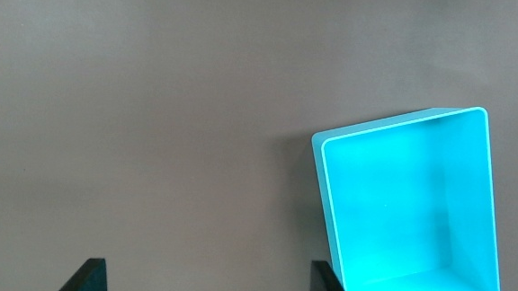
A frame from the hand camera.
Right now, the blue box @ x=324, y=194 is 423 millimeters from the gripper tips.
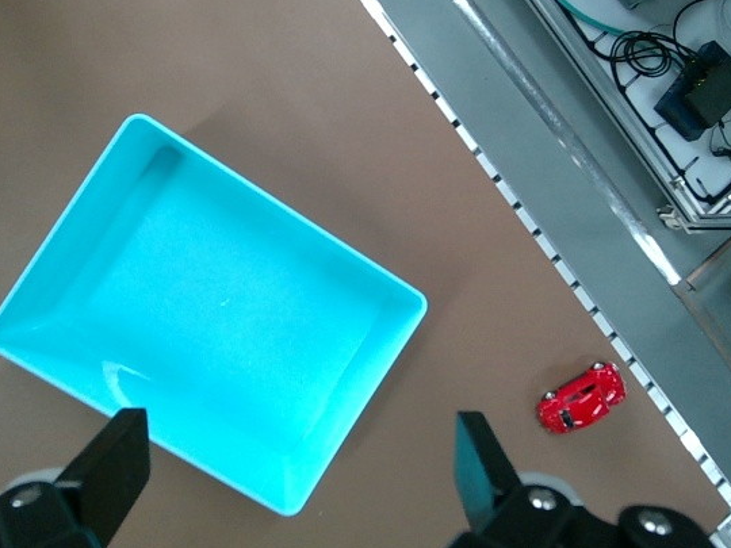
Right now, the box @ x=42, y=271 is 403 millimeters from the gripper tips.
